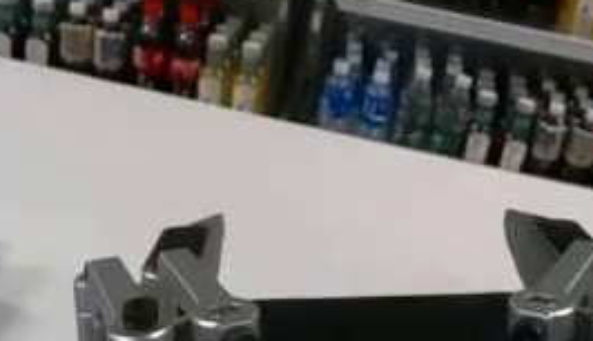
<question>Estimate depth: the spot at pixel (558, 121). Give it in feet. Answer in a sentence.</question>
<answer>It's roughly 4.7 ft from the lens.</answer>
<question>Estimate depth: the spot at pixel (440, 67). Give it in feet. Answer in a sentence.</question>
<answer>It's roughly 5.1 ft from the lens.</answer>
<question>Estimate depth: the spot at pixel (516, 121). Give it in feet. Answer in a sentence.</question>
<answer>It's roughly 4.7 ft from the lens.</answer>
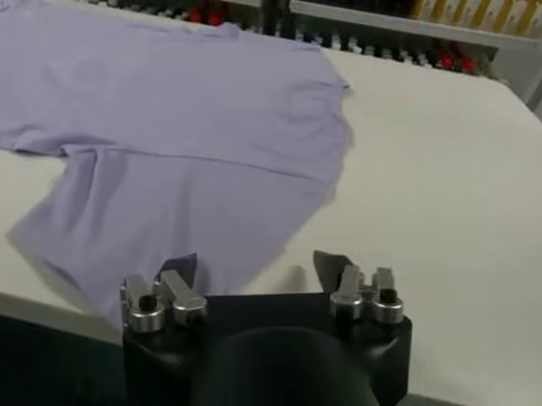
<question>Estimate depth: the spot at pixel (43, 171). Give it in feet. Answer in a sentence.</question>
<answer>It's roughly 0.9 ft from the lens.</answer>
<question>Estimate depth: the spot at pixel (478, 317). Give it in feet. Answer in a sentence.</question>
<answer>It's roughly 0.8 ft from the lens.</answer>
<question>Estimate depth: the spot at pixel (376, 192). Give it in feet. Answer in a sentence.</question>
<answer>It's roughly 1.1 ft from the lens.</answer>
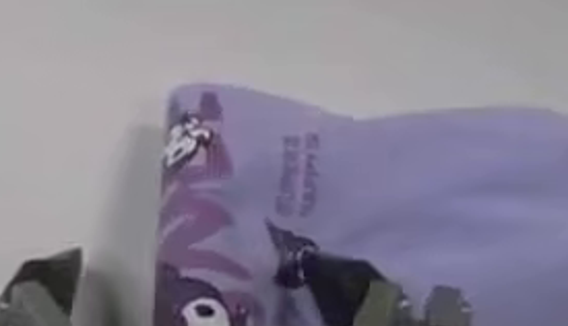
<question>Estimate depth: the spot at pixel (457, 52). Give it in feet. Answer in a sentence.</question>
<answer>It's roughly 1.4 ft from the lens.</answer>
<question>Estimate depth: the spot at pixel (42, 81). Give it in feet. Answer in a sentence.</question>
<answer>It's roughly 1.1 ft from the lens.</answer>
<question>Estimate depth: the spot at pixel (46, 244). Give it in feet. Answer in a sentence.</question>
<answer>It's roughly 0.8 ft from the lens.</answer>
